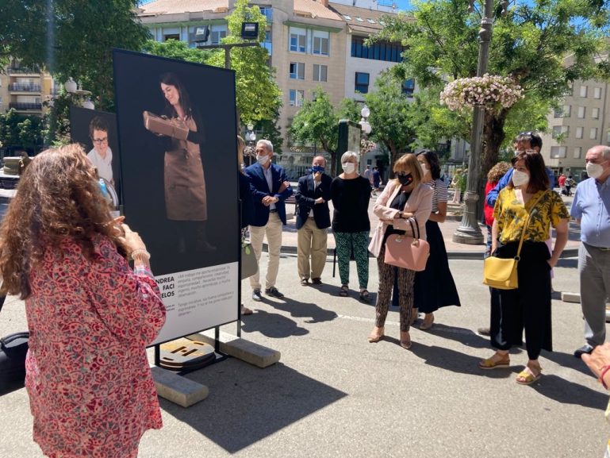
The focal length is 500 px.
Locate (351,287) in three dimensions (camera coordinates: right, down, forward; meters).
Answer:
(0.71, 0.89, 7.61)

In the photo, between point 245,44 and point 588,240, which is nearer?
point 588,240

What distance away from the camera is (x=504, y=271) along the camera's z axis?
4.10 metres

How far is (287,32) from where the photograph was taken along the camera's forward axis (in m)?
51.6

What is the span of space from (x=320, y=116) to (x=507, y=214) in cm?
4085

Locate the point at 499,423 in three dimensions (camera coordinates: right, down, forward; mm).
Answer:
(1361, 1361, 3532)

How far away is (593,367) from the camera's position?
2.03 metres

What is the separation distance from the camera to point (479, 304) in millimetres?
6779

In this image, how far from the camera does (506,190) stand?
441 cm

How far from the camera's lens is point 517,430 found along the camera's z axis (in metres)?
3.44

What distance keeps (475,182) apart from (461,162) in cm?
5421

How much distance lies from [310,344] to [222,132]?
225 centimetres

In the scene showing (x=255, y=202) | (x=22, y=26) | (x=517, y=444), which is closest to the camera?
(x=517, y=444)

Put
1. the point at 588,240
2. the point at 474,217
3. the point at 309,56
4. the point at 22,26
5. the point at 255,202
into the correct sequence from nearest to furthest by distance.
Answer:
the point at 588,240 → the point at 255,202 → the point at 474,217 → the point at 22,26 → the point at 309,56

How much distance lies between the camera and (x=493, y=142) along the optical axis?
16270 mm

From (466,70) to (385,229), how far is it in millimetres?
11712

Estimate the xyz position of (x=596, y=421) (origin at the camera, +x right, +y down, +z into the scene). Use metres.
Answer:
(2.09, 1.38, 3.62)

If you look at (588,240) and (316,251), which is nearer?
(588,240)

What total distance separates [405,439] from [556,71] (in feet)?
48.4

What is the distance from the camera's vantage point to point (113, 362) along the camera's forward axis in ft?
6.32

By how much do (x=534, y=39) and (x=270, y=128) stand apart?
115 ft

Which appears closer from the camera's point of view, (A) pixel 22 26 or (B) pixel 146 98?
(B) pixel 146 98

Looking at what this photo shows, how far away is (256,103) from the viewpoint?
2340 centimetres
